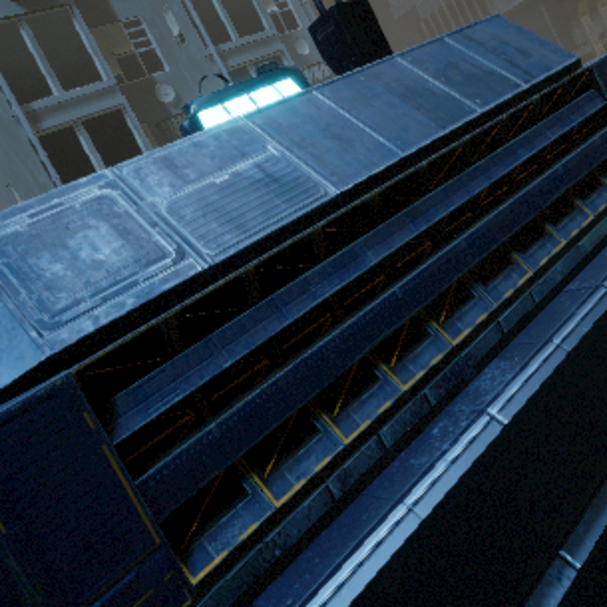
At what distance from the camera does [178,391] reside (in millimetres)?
3068

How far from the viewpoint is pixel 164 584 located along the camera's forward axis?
2926 mm

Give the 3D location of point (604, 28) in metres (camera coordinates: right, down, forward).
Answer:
(16.87, -15.38, 33.23)

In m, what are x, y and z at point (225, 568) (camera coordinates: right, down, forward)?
(-0.35, 1.21, 3.16)

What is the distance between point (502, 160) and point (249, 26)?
17.7m

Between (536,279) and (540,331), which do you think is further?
(536,279)

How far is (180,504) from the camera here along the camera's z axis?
3.01 meters

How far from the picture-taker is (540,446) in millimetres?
3666

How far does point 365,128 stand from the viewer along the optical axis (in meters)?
4.24

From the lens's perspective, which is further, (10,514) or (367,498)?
(367,498)

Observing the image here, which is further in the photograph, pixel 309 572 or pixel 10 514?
pixel 309 572

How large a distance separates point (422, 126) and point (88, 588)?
131 inches

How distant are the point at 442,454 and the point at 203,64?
59.0 feet

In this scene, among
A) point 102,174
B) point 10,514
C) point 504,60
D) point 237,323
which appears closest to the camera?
point 10,514

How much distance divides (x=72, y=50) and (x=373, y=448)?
1672 centimetres

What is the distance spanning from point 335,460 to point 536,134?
3020 millimetres

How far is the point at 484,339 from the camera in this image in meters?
4.15

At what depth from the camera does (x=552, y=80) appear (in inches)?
203

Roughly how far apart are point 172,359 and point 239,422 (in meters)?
0.45

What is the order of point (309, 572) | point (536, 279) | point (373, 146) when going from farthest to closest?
1. point (536, 279)
2. point (373, 146)
3. point (309, 572)

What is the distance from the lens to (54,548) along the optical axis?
2714 millimetres

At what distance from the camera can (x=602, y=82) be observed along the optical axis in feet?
17.6

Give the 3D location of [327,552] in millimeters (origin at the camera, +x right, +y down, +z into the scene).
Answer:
(123, 1150, 3169)
